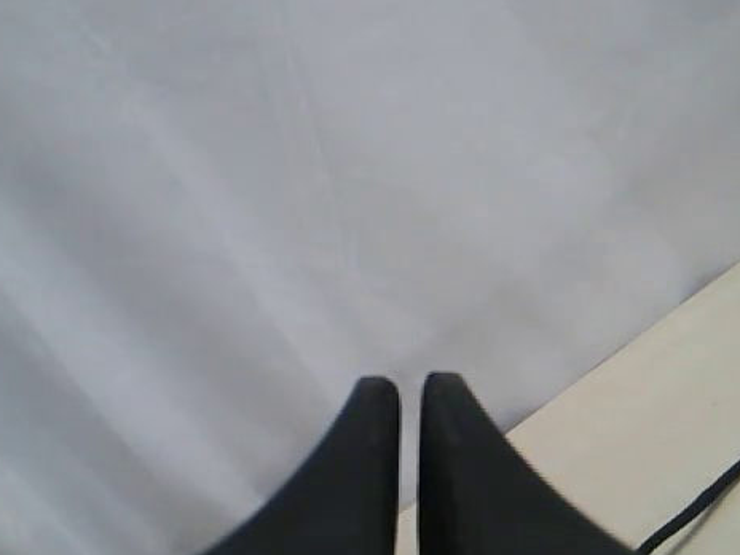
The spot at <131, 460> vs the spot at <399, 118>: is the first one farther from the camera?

Yes

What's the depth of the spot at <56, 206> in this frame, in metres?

About 0.673 metres from the camera.

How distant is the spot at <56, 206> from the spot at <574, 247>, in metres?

It's about 0.443 metres.

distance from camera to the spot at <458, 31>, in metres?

0.612 metres.

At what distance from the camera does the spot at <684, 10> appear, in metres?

Roughly 0.601 metres from the viewpoint.

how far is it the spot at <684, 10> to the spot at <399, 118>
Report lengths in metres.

My estimate is 0.235 metres.

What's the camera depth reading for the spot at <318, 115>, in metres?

Roughly 0.639 metres.

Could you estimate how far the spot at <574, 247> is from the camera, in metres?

Estimated at 0.673 metres.

